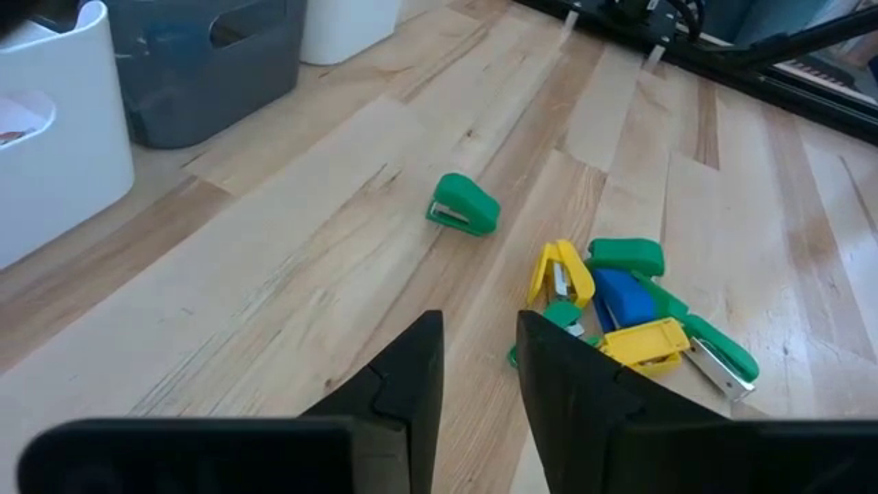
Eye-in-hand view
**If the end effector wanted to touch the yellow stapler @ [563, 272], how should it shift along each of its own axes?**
right: 5.1 cm / down: 3.1 cm / forward: 11.1 cm

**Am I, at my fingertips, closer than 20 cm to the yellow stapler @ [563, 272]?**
yes

